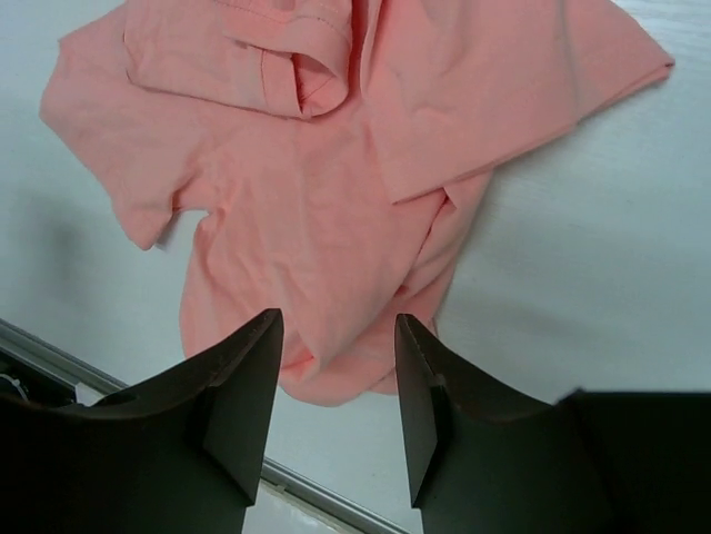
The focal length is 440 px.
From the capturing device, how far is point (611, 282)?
252 mm

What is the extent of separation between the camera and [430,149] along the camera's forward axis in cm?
24.6

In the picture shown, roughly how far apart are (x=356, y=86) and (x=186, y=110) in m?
0.15

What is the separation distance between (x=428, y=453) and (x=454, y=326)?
219 millimetres

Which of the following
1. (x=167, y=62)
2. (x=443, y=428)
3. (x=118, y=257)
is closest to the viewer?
(x=443, y=428)

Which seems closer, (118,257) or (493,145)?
(493,145)

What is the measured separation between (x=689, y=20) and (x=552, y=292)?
0.15 m

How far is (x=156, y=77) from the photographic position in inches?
13.30

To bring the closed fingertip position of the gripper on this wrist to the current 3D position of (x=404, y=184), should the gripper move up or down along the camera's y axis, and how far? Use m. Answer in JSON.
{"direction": "up", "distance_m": 0.068}

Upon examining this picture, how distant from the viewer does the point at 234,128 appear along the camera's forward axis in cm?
32.4

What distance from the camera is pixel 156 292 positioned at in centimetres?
41.1

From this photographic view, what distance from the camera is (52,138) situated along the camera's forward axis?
1.339ft

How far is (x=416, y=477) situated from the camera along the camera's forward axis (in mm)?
102

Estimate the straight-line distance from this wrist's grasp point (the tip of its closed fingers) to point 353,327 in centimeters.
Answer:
10.5

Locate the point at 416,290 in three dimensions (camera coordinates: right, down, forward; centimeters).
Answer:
(3.7, 1.1, 27.1)

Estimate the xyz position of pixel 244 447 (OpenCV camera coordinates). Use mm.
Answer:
(-27, 42, 104)

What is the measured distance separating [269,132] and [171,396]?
0.27 m

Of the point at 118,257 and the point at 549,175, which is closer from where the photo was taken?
the point at 549,175

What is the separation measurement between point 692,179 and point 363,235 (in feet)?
0.58

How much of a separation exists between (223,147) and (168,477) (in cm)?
30.7

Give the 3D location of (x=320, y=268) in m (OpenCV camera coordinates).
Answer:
(-0.021, -0.003, 0.256)

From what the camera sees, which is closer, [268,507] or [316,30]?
[316,30]

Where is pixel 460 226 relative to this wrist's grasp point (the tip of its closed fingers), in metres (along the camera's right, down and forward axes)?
(0.067, -0.044, 0.102)

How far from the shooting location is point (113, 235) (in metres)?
0.41

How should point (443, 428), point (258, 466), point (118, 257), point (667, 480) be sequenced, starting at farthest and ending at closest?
point (118, 257) → point (258, 466) → point (443, 428) → point (667, 480)

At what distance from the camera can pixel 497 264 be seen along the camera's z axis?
0.28 metres

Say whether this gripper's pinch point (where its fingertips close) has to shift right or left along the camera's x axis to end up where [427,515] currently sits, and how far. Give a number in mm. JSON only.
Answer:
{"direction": "right", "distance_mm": 21}
